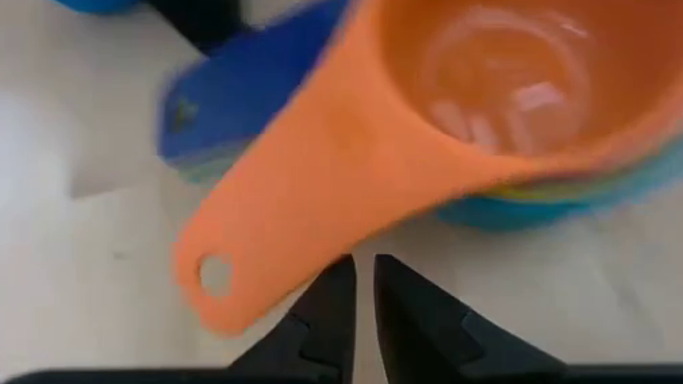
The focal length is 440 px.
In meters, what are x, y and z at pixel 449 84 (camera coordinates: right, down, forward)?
(0.021, -0.021, 0.088)

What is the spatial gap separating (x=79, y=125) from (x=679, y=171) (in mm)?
225

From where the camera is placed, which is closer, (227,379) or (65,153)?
(227,379)

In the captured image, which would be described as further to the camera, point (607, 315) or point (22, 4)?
point (22, 4)

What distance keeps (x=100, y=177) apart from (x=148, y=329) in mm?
67

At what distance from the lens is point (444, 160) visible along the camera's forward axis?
0.07 meters

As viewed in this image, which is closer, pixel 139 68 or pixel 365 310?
pixel 365 310

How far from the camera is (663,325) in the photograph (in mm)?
127

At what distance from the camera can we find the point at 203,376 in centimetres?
3.4

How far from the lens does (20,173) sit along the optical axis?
187 mm

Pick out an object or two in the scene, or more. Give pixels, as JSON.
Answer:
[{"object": "orange handle", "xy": [290, 192]}]

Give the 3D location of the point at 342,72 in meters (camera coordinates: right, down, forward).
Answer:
(0.000, -0.020, 0.074)

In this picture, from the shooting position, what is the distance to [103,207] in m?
0.17

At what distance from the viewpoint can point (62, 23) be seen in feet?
0.68

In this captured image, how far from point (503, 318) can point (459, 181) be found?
84 mm

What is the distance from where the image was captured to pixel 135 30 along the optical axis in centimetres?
19.7

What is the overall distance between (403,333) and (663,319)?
0.09 metres

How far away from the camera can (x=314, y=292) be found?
8.1cm
